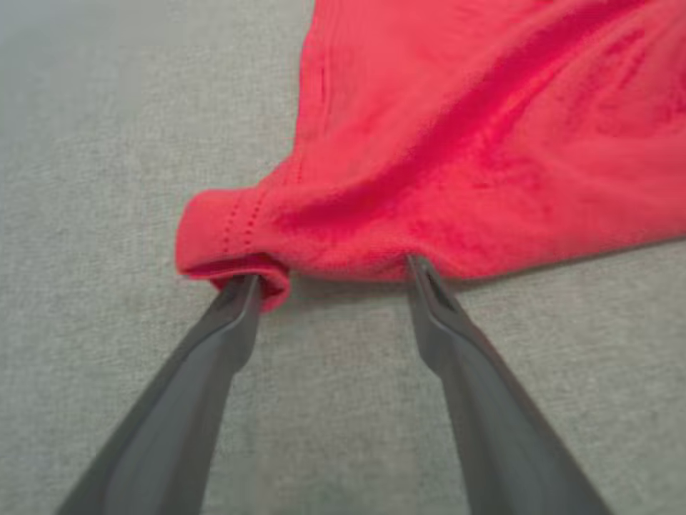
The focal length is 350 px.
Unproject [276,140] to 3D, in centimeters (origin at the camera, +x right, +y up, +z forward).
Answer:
(-3.1, 5.5, 16.0)

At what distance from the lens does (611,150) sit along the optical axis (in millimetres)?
145

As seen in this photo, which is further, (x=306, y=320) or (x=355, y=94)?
(x=355, y=94)

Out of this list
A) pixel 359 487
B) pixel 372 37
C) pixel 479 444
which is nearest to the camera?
pixel 479 444

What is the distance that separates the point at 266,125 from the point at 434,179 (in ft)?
0.277

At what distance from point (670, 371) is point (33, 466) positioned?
0.207 metres

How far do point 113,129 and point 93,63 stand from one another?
8.3cm

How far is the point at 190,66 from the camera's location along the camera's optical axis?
0.639 ft

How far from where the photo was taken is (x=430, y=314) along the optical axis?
8.4 cm

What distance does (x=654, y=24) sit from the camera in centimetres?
17.3

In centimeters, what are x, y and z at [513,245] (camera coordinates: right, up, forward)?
(6.0, 0.4, 12.6)

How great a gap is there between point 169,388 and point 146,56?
0.226 meters

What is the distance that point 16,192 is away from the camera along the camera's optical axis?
154mm

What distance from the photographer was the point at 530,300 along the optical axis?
124mm

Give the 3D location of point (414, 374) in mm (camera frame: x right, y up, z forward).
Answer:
(23, -37, 114)

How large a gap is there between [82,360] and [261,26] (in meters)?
0.213

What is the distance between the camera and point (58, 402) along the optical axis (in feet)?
0.360

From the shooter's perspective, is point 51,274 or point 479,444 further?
point 51,274

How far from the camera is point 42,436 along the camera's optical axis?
10.5cm

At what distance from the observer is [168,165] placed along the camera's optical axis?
155 millimetres

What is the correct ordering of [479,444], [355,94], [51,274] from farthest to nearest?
1. [355,94]
2. [51,274]
3. [479,444]

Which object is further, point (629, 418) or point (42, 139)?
point (42, 139)

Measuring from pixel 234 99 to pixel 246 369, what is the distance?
5.39 inches
